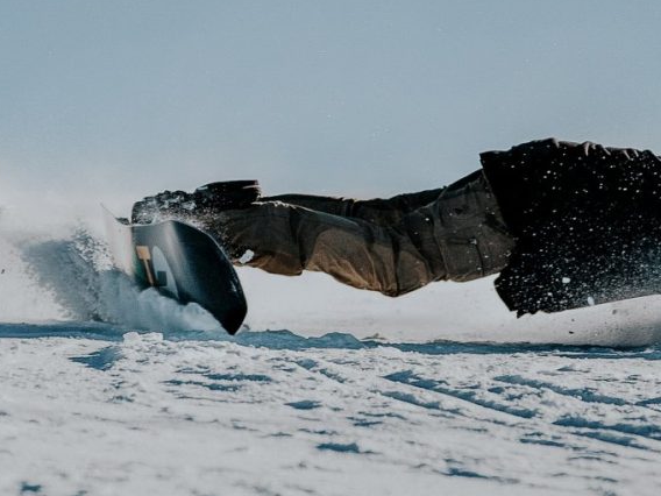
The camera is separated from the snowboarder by 2.5 metres.
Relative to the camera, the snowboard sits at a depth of 2.4 metres.
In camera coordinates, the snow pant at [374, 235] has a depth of 2.7 metres.
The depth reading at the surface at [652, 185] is 2.5 metres.
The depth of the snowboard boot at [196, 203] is 2.7 metres.
